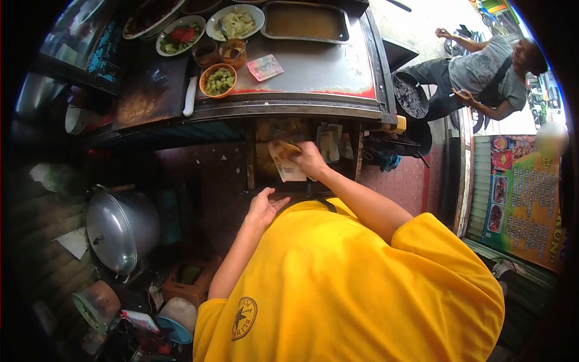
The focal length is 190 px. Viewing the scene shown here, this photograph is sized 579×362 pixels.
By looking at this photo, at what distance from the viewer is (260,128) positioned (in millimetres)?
576

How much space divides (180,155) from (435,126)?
7.609 ft

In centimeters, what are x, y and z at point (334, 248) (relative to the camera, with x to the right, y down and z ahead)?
(6.6, 9.6, 26.3)

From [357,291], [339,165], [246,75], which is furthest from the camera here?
[339,165]

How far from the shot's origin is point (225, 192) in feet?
4.049

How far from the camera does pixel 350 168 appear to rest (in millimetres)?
612

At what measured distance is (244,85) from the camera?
0.409 m

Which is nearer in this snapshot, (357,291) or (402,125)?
(357,291)

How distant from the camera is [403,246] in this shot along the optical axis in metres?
0.243

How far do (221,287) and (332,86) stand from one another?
563mm

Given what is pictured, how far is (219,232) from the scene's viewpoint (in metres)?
1.201

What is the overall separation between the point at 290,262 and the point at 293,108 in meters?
0.336

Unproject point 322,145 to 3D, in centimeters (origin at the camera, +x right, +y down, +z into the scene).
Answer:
(10.4, -12.9, 59.1)

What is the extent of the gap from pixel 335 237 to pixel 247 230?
24.4 centimetres

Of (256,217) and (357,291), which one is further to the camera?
(256,217)

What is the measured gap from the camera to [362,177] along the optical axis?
137.2cm

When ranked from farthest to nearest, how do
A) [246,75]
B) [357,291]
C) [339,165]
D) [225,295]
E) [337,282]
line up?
[339,165], [246,75], [225,295], [337,282], [357,291]

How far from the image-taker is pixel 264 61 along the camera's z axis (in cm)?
39.7

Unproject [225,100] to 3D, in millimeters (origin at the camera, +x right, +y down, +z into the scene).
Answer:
(-161, -210, 408)

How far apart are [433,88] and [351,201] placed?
2.080 meters

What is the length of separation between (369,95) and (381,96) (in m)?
0.044

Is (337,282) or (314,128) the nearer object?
(337,282)

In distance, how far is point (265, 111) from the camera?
16.11 inches
